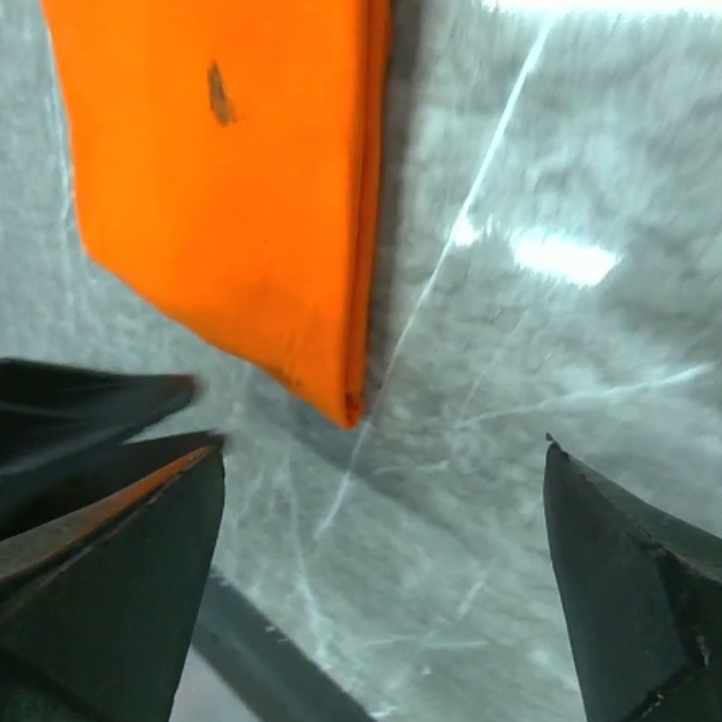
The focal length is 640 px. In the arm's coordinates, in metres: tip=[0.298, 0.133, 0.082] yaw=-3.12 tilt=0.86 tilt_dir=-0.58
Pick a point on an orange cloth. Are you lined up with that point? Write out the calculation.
Orange cloth: at (223, 120)
Where the gripper would land if it went straight down: (546, 374)
Gap right in the image ≈ -0.127 m
Gap up in the image ≈ 0.070 m
Image right, in the arm's axes = (cos(yaw), sin(yaw)) = (cos(-3.12), sin(-3.12)) = (-1.000, -0.022)
Image up, in the arm's axes = (-sin(yaw), cos(yaw)) = (0.022, -1.000)
Move = gap right × image right + gap up × image up = -0.127 × (-1.000, -0.022) + 0.070 × (0.022, -1.000) = (0.129, -0.067) m
Target = tip + move = (0.298, 0.133) + (0.129, -0.067) = (0.427, 0.066) m
Distance to move = √(0.129² + (-0.067)²) = 0.145 m
Lined up (within 0.02 m)? 0.145 ≥ 0.02, so no
